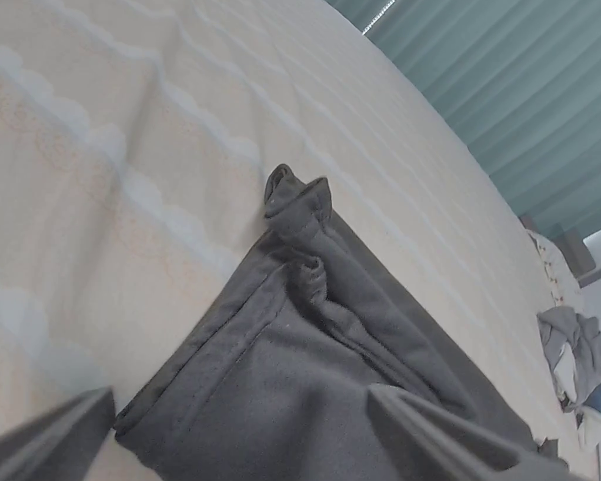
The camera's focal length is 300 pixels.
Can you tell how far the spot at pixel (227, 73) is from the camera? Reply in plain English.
Relative to the camera, the spot at pixel (227, 73) sits at a depth of 22.5 cm.

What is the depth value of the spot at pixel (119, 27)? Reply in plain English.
The z-distance from the camera to the spot at pixel (119, 27) is 17.1 cm.

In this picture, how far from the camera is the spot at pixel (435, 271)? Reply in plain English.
The scene depth at the spot at pixel (435, 271) is 30.2 cm.

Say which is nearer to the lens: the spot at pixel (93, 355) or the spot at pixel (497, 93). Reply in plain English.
When the spot at pixel (93, 355) and the spot at pixel (497, 93) are compared by distance to the camera, the closer is the spot at pixel (93, 355).

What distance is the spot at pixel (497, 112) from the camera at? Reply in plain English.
In camera coordinates, the spot at pixel (497, 112) has a depth of 135.2 cm.

